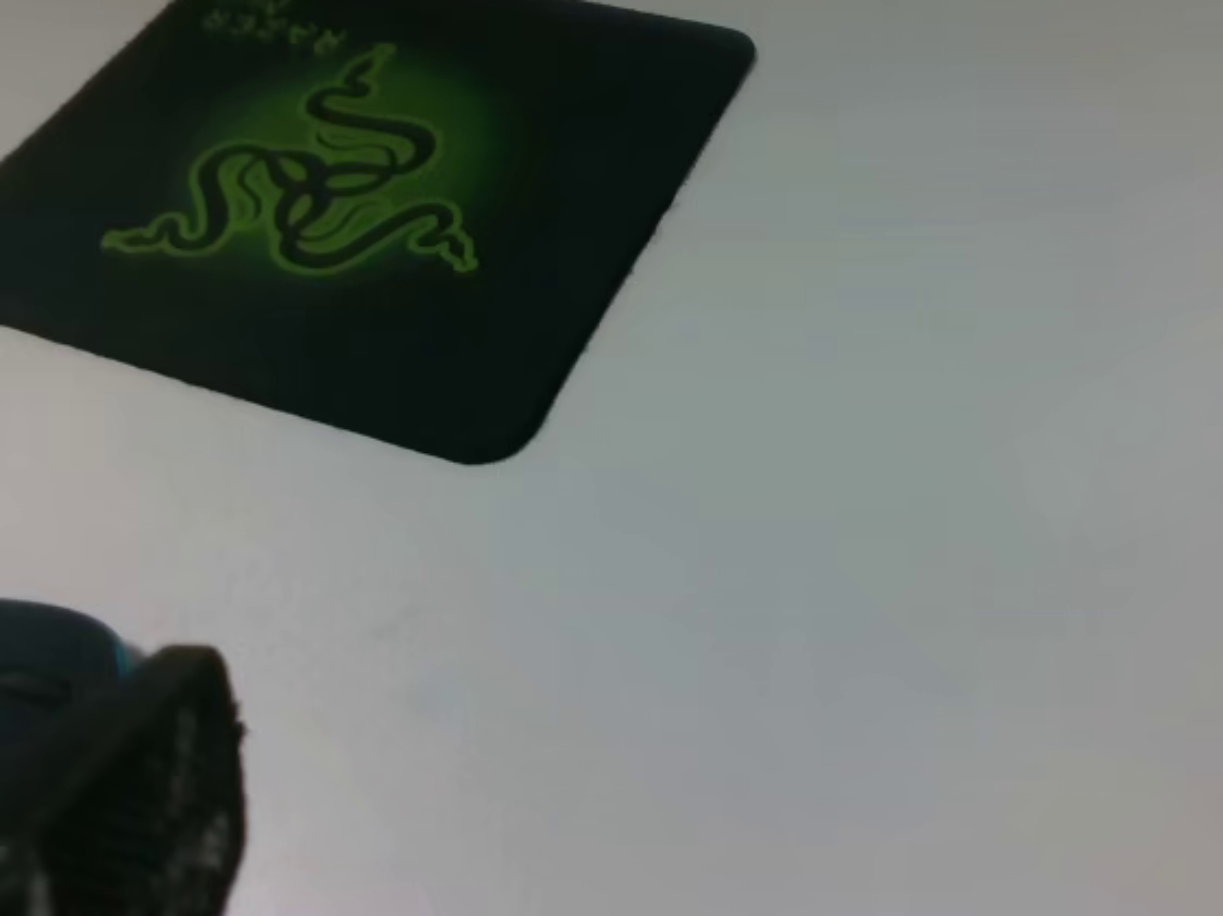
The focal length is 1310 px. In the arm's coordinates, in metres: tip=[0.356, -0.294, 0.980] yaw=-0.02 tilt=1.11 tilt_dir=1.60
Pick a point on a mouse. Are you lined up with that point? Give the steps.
Mouse: pixel (57, 651)
Where the gripper would land if lowered straight down: below the picture
Error right in the picture ≈ -0.212 m
Error up in the picture ≈ 0.147 m
Picture right, in the arm's axes = (cos(yaw), sin(yaw)) = (cos(-0.02), sin(-0.02)) = (1.000, -0.020)
Picture up, in the arm's axes = (-sin(yaw), cos(yaw)) = (0.020, 1.000)
Move = error right * picture right + error up * picture up = -0.212 * (1.000, -0.020) + 0.147 * (0.020, 1.000) = (-0.209, 0.151) m
Goal = tip + move = (0.356, -0.294) + (-0.209, 0.151) = (0.147, -0.143) m
Length of the move = sqrt((-0.209)^2 + 0.151^2) = 0.258 m
Lined up (within 0.02 m)? 0.258 >= 0.02, so no
